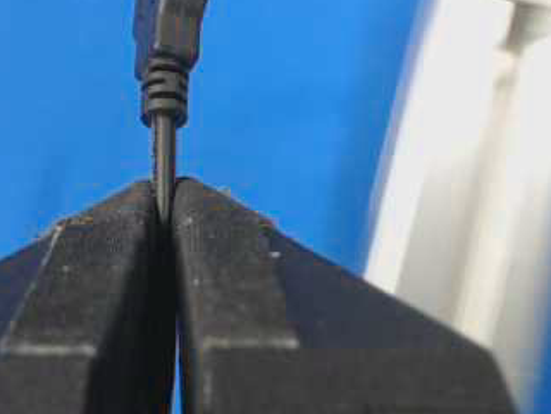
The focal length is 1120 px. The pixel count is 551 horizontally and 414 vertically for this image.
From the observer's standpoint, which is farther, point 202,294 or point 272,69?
point 272,69

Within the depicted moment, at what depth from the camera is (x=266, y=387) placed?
7.8cm

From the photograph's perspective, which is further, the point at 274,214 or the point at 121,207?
the point at 274,214

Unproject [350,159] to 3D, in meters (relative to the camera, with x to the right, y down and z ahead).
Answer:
(0.015, -0.010, 0.235)

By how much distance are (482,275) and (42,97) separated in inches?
3.86

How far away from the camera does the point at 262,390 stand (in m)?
0.08

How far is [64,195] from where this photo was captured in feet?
0.75

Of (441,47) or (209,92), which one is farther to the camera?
(209,92)

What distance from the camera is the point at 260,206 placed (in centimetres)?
23.0

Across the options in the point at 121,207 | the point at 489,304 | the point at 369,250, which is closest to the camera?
the point at 121,207

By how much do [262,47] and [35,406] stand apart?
0.578ft

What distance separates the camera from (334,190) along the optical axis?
233mm

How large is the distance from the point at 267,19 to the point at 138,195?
10.8cm

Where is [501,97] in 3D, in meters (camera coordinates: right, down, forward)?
(0.042, -0.021, 0.214)

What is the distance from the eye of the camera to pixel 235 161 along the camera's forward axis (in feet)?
0.76

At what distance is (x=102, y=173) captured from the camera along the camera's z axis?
0.753 feet

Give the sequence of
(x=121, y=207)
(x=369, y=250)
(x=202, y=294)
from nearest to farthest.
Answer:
(x=202, y=294)
(x=121, y=207)
(x=369, y=250)

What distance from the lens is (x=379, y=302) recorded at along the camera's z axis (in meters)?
0.10

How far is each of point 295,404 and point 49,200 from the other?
15.8 centimetres

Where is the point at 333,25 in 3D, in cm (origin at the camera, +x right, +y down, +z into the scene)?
(1.3, -4.0, 24.6)

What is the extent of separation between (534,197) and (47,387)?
14.6 centimetres

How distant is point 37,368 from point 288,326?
0.02m

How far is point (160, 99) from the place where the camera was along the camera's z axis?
160 mm
